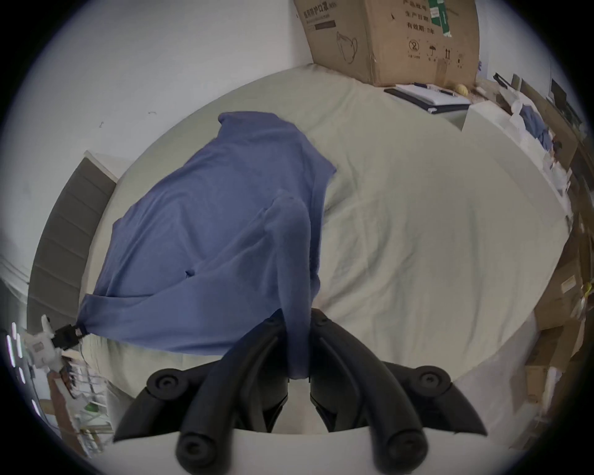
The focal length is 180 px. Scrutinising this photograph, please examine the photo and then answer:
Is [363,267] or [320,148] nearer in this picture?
[363,267]

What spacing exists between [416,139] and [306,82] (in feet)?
1.453

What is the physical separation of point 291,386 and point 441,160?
0.351 m

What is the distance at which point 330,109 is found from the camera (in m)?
0.304

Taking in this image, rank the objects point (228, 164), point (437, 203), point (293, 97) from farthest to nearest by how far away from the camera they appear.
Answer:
point (293, 97)
point (228, 164)
point (437, 203)

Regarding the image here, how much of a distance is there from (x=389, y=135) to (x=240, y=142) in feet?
0.895

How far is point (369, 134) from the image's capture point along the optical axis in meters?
0.243

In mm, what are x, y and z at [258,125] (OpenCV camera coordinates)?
(-80, -237, 315)

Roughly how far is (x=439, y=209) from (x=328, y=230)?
0.142 metres

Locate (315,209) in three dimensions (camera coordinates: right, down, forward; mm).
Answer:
(23, -34, 207)

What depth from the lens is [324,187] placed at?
0.717 ft

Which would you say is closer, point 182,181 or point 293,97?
point 182,181

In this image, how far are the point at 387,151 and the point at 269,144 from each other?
197 mm

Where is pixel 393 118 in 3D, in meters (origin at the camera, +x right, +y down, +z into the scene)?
(0.185, -0.227, 0.251)

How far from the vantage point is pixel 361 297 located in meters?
0.154

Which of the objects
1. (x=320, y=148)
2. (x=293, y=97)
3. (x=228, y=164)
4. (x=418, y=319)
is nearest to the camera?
(x=418, y=319)

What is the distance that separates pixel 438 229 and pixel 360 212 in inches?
3.74

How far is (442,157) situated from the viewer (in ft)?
0.629

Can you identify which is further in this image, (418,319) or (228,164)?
(228,164)

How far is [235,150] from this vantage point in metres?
0.295

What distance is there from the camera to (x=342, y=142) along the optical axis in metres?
0.247

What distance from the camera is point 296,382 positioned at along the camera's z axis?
0.134 m

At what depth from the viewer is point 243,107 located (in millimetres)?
443
